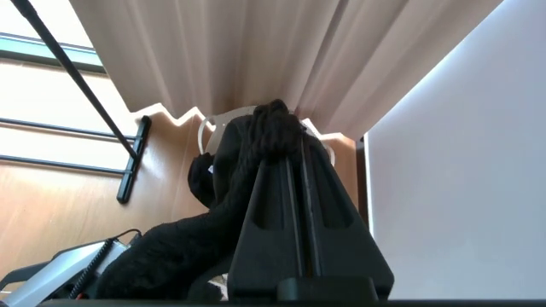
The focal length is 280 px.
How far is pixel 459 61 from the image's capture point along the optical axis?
0.80 metres

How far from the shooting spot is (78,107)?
1.27 meters

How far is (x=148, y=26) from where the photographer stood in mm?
856

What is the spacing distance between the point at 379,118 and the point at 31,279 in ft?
4.27

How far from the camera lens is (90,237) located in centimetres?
105.1

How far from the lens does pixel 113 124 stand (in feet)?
3.08

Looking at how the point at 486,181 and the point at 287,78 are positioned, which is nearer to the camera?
the point at 486,181

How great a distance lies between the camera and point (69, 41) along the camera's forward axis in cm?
134.7

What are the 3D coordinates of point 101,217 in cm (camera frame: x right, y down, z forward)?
(-67.4, 26.3, 108.5)

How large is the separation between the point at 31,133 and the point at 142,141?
470mm

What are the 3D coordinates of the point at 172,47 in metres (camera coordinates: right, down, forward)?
(-0.343, -0.367, 0.962)

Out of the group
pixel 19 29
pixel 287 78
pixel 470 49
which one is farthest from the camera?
pixel 19 29

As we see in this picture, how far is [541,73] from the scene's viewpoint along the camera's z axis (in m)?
0.57

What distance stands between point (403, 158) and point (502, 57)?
42.9cm

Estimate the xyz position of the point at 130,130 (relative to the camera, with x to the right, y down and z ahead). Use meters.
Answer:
(-0.641, -0.100, 1.260)

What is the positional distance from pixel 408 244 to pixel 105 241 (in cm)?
96.9

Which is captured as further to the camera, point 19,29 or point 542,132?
point 19,29

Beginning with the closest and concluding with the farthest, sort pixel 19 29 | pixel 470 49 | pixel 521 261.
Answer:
pixel 521 261
pixel 470 49
pixel 19 29

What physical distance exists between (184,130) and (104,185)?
0.41 meters

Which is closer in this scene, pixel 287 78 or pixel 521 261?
pixel 521 261

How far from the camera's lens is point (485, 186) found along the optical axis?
0.66m

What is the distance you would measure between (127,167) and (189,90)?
42.0 cm

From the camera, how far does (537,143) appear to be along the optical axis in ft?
1.84
